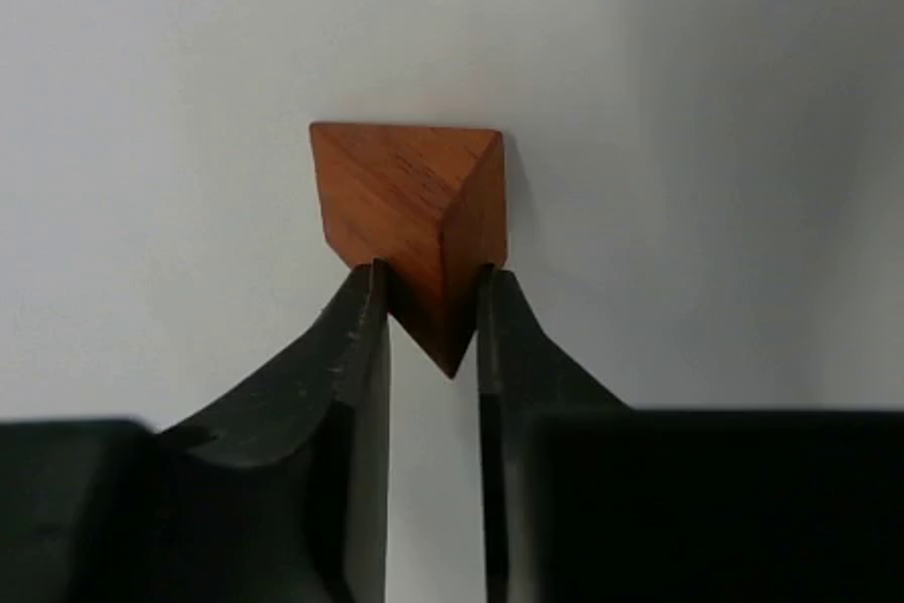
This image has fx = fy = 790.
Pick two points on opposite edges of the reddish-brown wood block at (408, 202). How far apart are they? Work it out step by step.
Actual size ≈ 3.9 cm
Endpoints: (408, 128), (408, 331)
Size in the image = 331 - 128 = 203 px
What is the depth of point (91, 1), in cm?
16.0
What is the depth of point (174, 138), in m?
0.170
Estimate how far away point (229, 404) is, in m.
0.085
